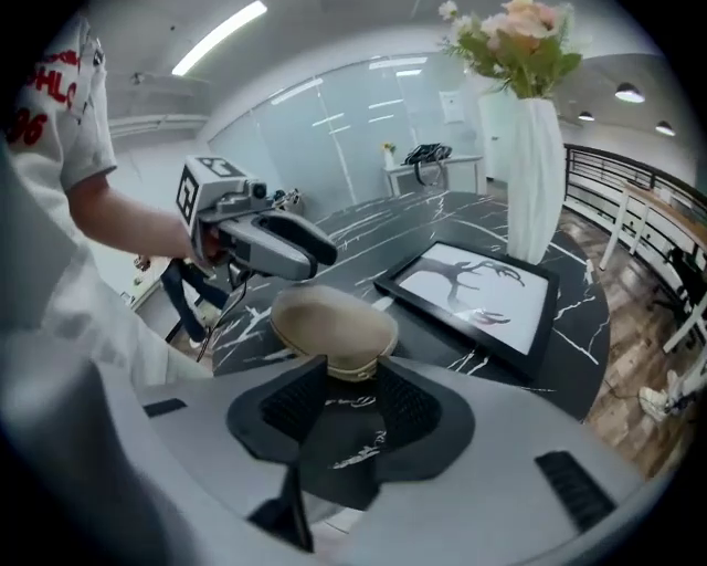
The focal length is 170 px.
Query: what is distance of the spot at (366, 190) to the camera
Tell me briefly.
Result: Close to 8.0 feet.
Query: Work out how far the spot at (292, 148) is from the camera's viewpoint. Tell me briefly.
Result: 7.0 feet or so.
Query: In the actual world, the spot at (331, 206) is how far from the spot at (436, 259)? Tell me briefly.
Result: My estimate is 9.0 feet.
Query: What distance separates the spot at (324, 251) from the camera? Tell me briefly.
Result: The depth is 0.6 feet.
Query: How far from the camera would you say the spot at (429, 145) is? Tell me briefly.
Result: Depth: 4.5 feet.
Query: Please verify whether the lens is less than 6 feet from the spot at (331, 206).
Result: No.
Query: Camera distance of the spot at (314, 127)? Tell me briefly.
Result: It's roughly 6.3 feet from the lens.
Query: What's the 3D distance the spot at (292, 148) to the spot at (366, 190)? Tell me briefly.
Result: ~4.5 feet
